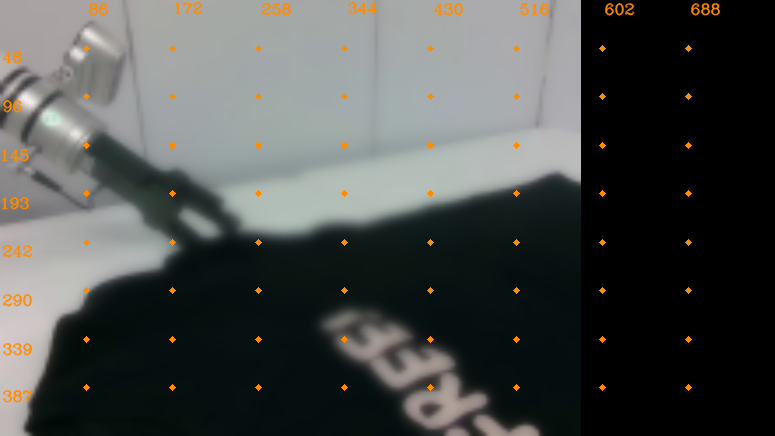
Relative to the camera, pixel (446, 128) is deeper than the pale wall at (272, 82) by 0.183 m.
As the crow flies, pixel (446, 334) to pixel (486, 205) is 0.330 m.
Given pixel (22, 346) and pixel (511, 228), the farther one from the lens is pixel (511, 228).
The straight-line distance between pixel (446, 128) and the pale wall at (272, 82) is 0.373 m.
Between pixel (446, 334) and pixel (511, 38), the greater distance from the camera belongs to pixel (511, 38).
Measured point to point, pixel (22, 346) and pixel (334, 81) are 0.647 m apart.
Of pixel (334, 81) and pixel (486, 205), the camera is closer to pixel (486, 205).
